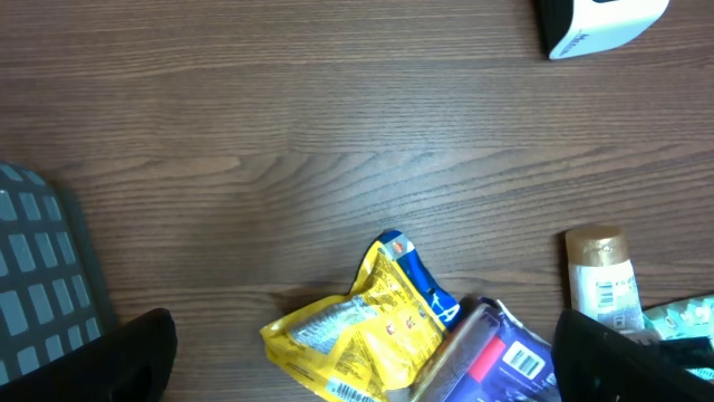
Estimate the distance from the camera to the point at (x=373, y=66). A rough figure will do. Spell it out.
fourteen inches
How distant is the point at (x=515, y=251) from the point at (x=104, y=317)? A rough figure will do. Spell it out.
sixteen inches
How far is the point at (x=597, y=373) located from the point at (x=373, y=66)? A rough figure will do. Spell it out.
thirteen inches
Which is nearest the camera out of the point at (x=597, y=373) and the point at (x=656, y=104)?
the point at (x=597, y=373)
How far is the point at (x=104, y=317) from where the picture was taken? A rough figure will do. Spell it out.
thirteen inches
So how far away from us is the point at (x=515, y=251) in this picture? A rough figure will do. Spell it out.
fourteen inches
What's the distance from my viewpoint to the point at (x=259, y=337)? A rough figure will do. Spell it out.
thirteen inches
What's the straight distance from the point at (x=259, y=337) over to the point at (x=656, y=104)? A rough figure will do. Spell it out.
eighteen inches
